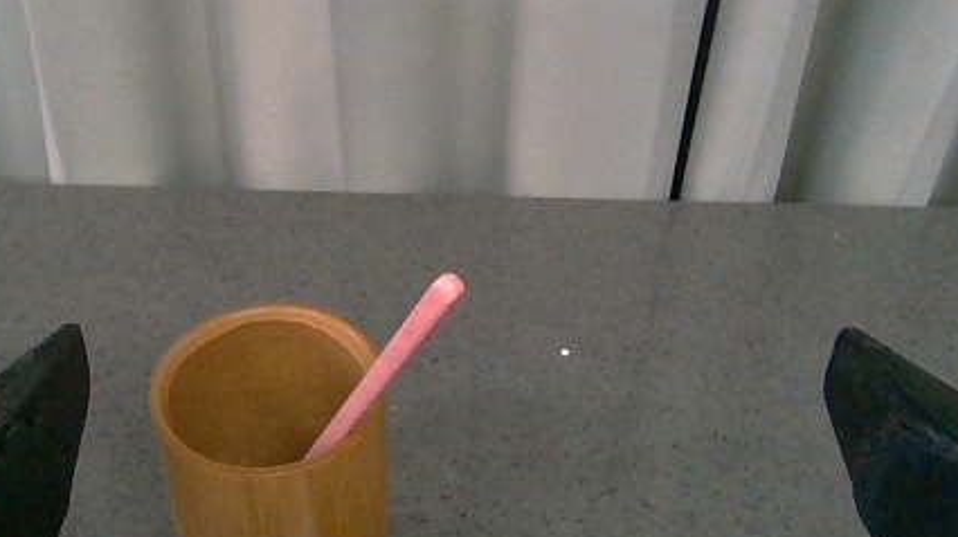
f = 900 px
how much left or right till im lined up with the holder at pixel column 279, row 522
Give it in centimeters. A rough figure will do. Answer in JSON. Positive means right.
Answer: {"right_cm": -4}
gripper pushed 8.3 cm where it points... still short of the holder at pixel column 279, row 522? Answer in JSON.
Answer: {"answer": true}
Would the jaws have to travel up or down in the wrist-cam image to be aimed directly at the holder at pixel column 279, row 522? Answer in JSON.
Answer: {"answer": "down"}
